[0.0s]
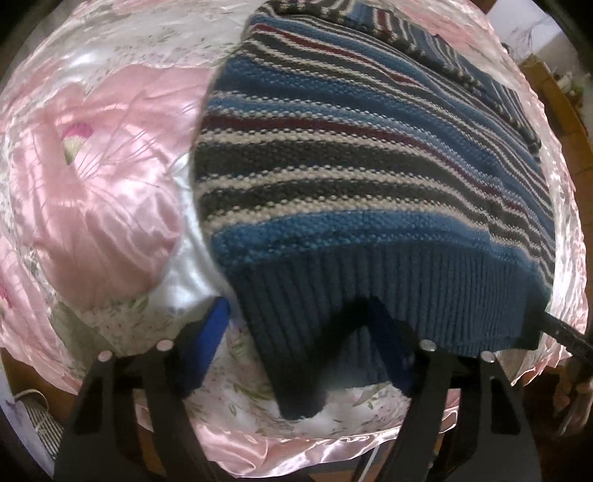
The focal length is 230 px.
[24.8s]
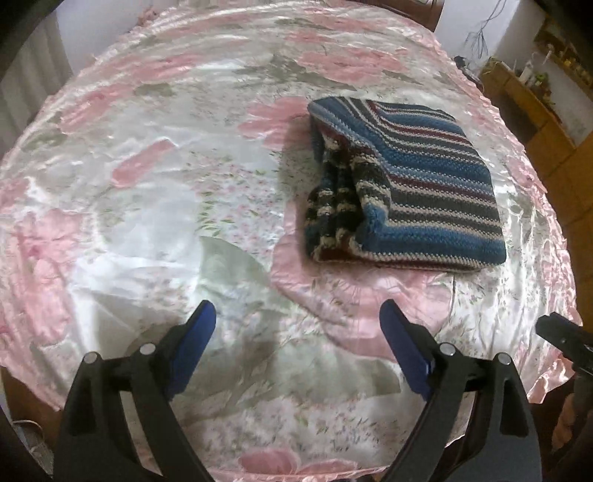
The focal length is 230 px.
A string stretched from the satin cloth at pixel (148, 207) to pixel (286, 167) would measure seventeen centimetres.
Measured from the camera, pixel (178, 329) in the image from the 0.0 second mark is ten centimetres away.
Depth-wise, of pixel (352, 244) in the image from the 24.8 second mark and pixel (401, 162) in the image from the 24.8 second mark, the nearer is pixel (352, 244) in the image from the 24.8 second mark.
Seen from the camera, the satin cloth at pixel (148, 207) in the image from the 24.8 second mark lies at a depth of twenty-one centimetres.
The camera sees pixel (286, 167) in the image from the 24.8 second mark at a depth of twenty-seven centimetres.
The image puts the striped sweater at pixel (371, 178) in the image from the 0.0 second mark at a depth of twelve centimetres.
